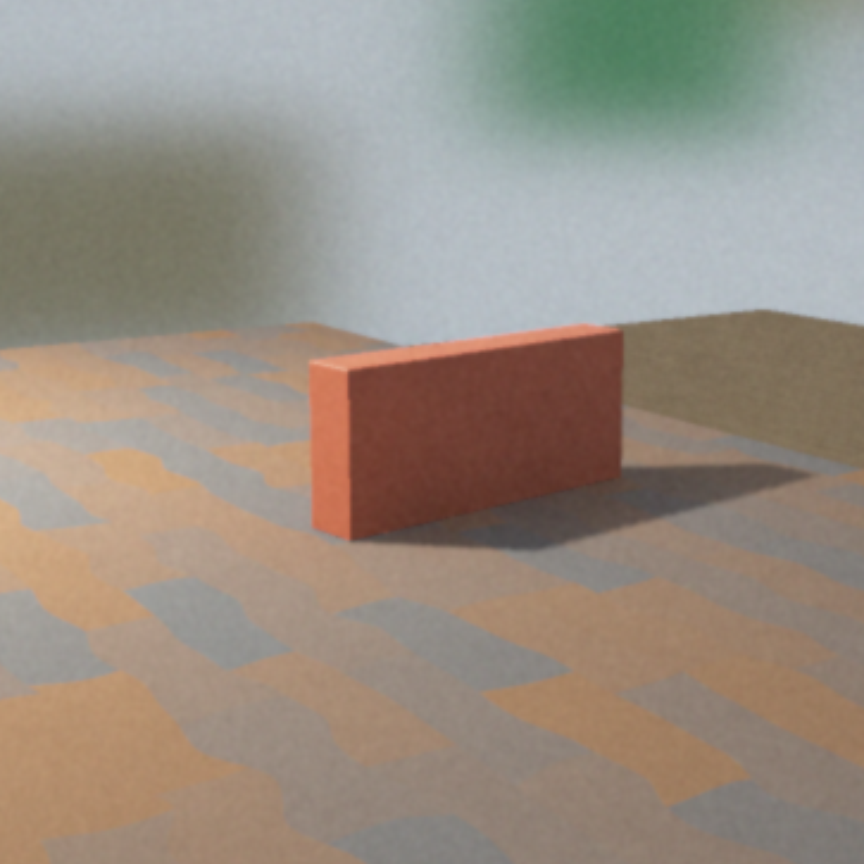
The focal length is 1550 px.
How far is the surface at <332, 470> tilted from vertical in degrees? 0
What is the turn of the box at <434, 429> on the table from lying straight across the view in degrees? 39
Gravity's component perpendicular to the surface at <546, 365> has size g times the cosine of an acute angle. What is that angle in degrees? 90
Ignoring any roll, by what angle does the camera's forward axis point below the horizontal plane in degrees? 13
